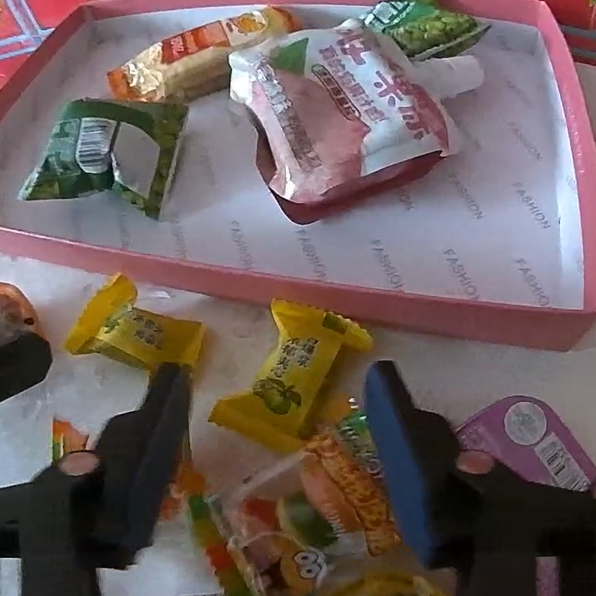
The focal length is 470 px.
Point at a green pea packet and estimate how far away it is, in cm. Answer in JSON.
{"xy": [102, 144], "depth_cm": 16.6}
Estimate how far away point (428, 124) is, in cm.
15.4
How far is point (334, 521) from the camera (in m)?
0.100
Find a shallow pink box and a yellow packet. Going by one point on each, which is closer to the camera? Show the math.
Shallow pink box: at (493, 247), depth ≈ 15.3 cm
Yellow packet: at (276, 409), depth ≈ 12.3 cm
Compare the depths: 12.3 < 15.3
Closer to the camera: yellow packet
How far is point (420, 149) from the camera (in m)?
0.150
